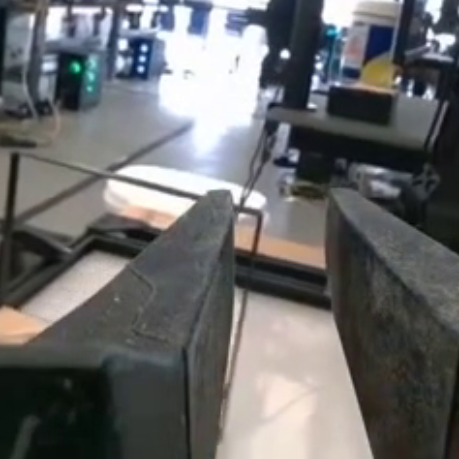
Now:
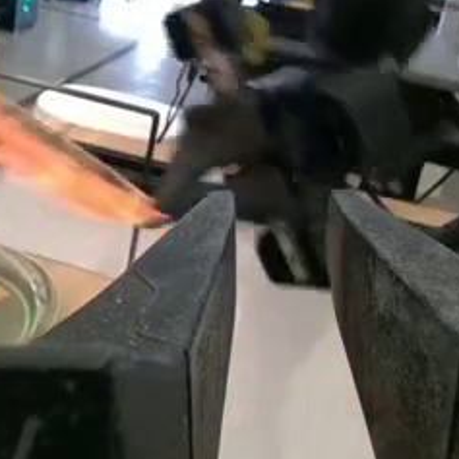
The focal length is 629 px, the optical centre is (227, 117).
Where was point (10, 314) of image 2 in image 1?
hidden
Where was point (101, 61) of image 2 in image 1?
[162, 138]
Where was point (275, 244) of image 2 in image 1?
hidden
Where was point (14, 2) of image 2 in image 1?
[79, 83]
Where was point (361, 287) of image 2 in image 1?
on the gripper
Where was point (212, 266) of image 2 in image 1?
on the gripper
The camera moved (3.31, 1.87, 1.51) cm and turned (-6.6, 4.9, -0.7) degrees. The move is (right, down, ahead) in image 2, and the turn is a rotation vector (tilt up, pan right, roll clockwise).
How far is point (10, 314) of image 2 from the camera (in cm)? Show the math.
Same point in image 1: hidden, so can't triangulate
Estimated depth ≈ 41.5 cm
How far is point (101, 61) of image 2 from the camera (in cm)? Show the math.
Same point in image 1: (162, 138)
Lens distortion: small
Without the rotation = (162, 138) rotated by (6.6, -4.9, 0.7) degrees = (107, 64)
Shift in x = 107 - 101 = 6 px, too small to triangulate
Estimated depth ≈ 432.8 cm
